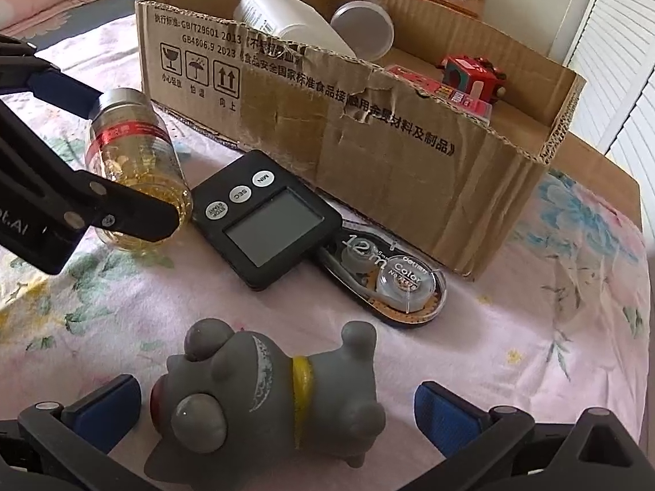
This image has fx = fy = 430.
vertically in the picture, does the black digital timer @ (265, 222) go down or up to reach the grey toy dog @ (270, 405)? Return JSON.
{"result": "down"}

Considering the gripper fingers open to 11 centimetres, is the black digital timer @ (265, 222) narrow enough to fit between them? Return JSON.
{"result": true}

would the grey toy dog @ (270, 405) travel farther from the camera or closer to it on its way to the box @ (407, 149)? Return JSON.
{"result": "farther"}

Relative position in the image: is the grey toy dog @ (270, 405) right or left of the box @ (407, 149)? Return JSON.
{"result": "left"}

